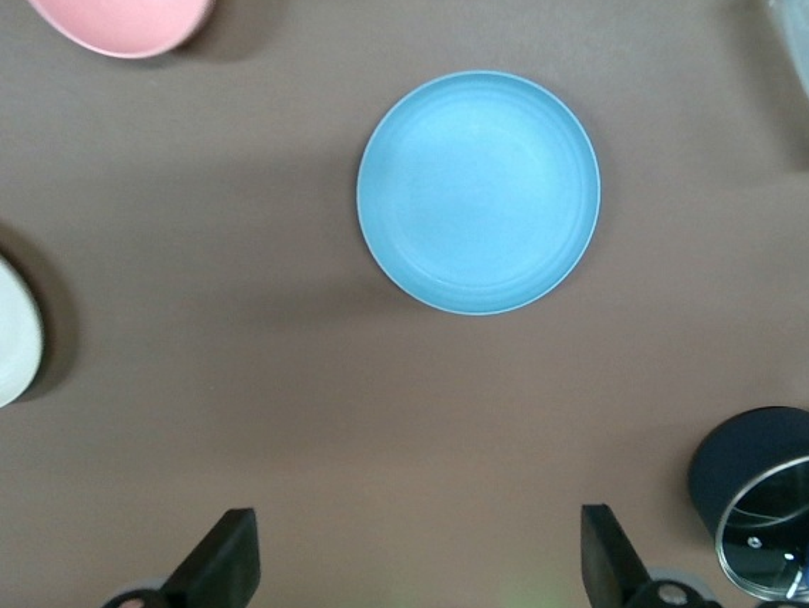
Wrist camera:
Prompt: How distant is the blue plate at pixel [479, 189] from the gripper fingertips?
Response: 35.1 centimetres.

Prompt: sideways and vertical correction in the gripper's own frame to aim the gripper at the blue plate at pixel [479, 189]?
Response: Right: 3.2 centimetres, then up: 12.9 centimetres.

